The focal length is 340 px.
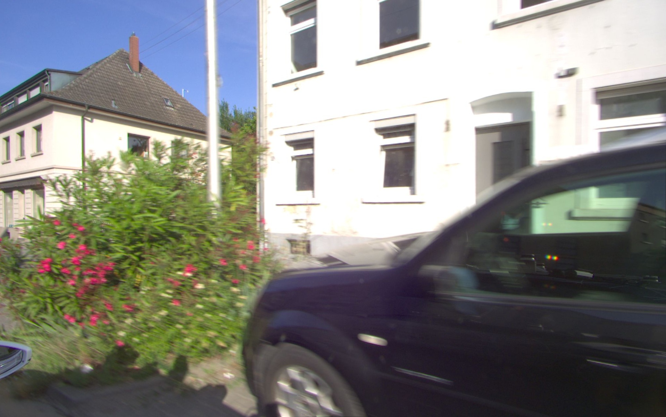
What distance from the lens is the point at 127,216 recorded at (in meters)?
3.43

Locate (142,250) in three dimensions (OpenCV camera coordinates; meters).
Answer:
(-2.40, 0.51, 4.28)

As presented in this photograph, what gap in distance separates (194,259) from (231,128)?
1.68 meters

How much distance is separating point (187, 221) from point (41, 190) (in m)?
21.3

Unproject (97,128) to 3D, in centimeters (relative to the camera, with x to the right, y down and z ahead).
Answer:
(-1282, -417, 1864)

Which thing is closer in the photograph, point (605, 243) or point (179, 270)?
point (605, 243)

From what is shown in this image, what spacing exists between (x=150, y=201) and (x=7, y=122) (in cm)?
2528

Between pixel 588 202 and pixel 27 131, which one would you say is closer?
pixel 588 202

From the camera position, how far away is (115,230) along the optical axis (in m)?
3.94

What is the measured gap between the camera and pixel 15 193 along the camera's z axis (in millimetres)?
22145

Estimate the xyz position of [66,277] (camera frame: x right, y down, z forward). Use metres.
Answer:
(-2.72, 0.67, 3.46)

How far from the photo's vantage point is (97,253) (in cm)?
326

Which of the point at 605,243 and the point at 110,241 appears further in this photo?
the point at 110,241

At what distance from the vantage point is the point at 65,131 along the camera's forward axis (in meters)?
17.4

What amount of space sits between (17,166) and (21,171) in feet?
2.23

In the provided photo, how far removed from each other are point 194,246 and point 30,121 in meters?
22.2

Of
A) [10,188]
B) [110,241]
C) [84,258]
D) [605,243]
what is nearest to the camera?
[605,243]

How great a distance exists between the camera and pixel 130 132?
20198mm

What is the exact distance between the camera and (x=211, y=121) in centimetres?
412

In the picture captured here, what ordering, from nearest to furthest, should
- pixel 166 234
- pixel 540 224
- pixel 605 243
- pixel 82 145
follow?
1. pixel 605 243
2. pixel 540 224
3. pixel 166 234
4. pixel 82 145

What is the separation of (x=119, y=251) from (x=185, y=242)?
65cm

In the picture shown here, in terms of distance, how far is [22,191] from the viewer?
20.0m

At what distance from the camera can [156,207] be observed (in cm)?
395
